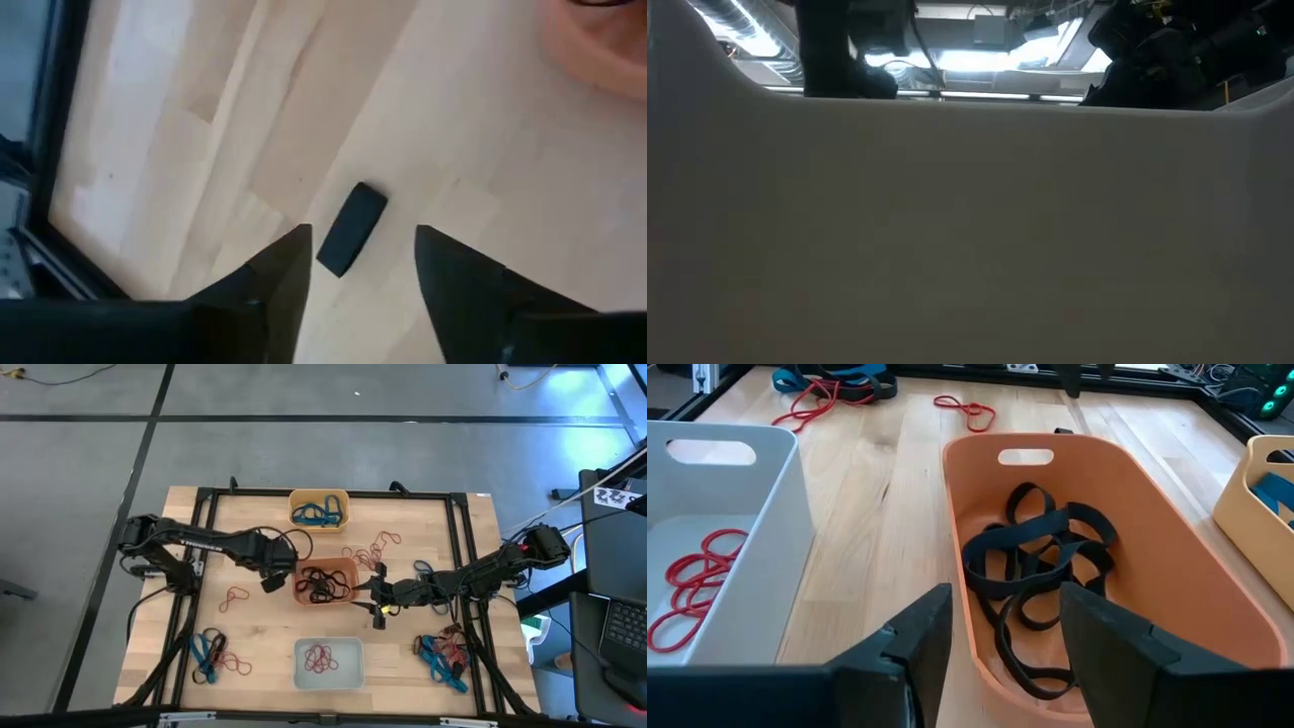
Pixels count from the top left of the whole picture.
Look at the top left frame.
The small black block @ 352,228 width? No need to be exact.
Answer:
2 centimeters.
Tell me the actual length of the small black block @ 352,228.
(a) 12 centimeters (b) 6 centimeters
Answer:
b
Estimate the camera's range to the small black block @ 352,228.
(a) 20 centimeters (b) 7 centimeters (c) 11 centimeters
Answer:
a
